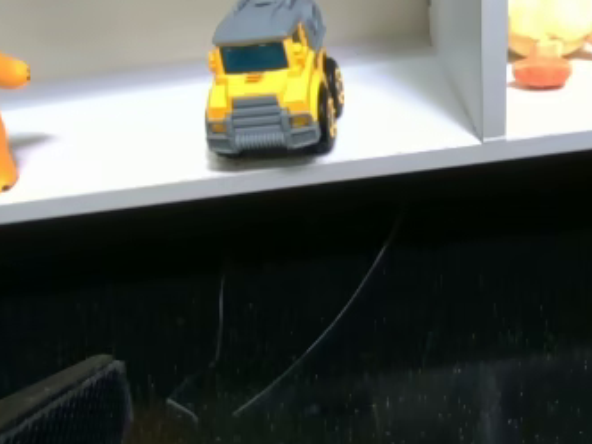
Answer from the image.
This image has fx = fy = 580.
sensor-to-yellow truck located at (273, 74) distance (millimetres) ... 297
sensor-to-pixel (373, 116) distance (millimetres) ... 330
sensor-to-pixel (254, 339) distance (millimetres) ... 329
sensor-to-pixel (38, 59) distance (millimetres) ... 476
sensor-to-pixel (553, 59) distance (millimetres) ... 325
